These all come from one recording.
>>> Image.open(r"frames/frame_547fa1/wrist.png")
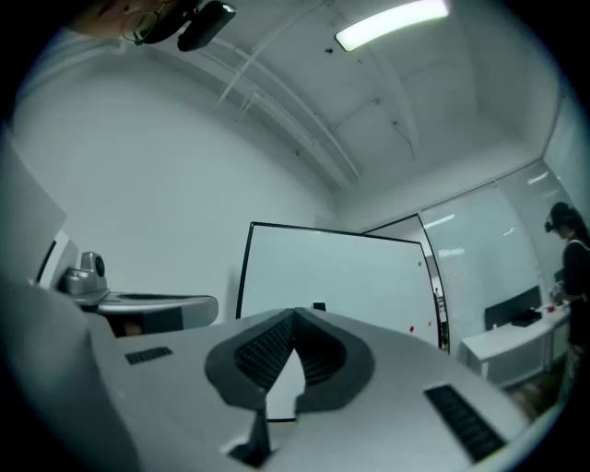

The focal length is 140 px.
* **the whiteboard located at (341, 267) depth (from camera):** 25in
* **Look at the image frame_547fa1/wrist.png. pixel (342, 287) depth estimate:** 24in
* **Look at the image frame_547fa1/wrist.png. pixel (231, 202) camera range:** 37in
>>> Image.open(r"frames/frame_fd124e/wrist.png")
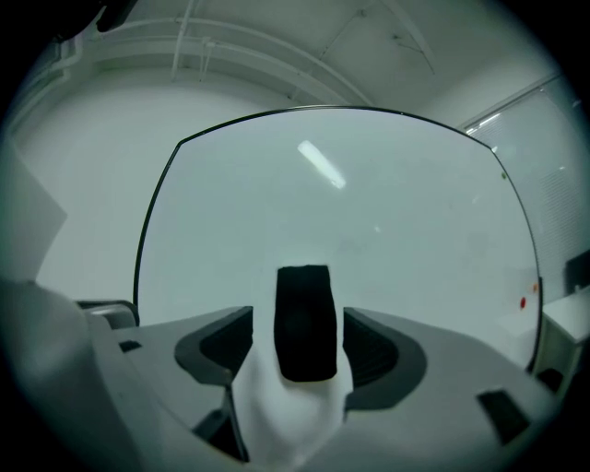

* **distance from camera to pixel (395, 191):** 7in
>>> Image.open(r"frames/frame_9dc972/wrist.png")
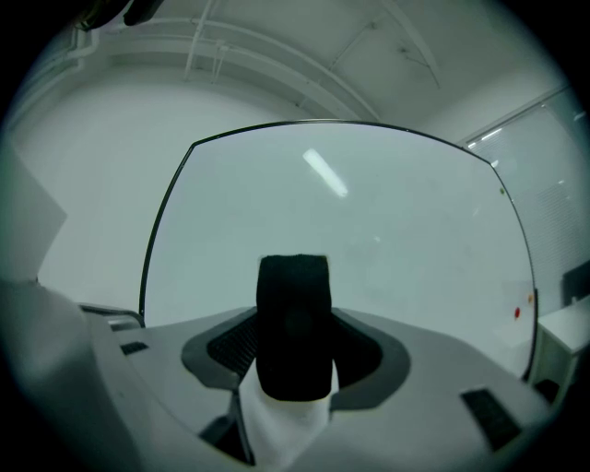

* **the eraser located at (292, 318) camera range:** 3in
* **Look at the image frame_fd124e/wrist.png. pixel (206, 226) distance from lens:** 7in
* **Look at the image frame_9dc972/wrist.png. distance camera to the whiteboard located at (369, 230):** 7in
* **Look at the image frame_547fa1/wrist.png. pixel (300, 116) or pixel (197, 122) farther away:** Pixel (300, 116)
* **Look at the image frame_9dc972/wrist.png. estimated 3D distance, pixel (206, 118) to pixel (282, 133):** 36in
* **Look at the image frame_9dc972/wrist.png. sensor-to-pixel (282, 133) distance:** 11in
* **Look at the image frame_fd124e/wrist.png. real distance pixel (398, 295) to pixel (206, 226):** 11in
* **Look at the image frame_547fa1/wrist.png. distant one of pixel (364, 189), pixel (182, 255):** Pixel (364, 189)
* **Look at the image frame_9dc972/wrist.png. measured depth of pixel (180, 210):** 9in
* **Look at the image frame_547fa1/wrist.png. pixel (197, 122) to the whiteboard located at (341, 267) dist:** 62in
